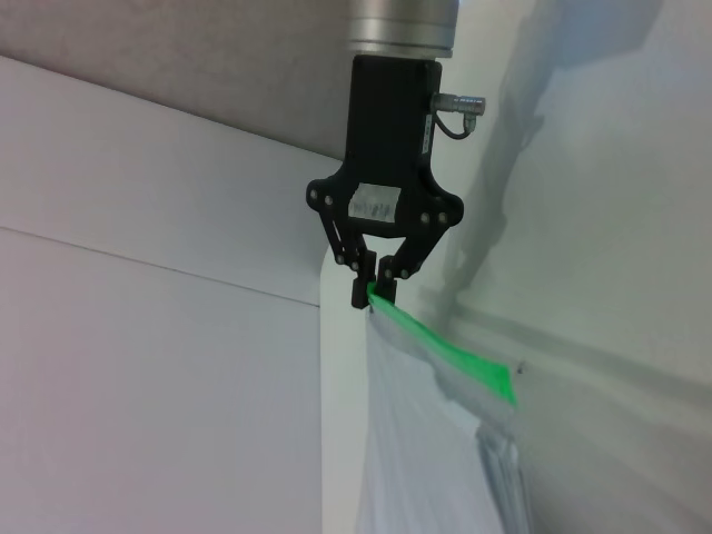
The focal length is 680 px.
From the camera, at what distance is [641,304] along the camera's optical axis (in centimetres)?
30.7

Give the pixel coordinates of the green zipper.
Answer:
[445,349]

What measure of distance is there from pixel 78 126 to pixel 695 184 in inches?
37.84

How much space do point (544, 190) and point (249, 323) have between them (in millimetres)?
555

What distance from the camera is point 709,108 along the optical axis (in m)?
0.29

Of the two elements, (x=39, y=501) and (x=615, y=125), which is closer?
(x=615, y=125)

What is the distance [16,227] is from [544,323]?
2.333 feet

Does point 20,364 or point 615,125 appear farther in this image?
point 20,364

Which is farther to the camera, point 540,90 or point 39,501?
point 39,501

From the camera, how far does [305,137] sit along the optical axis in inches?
48.21

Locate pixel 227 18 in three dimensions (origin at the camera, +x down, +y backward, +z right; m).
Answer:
(-0.393, -1.064, -0.189)

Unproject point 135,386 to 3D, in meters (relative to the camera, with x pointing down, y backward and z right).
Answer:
(0.129, -0.752, -0.235)

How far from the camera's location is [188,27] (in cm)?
107.5

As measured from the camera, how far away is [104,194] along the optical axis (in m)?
0.96

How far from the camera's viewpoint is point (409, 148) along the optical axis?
381 millimetres

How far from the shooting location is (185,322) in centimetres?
84.8

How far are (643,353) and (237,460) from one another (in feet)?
1.74

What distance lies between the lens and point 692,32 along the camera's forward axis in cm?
30.7
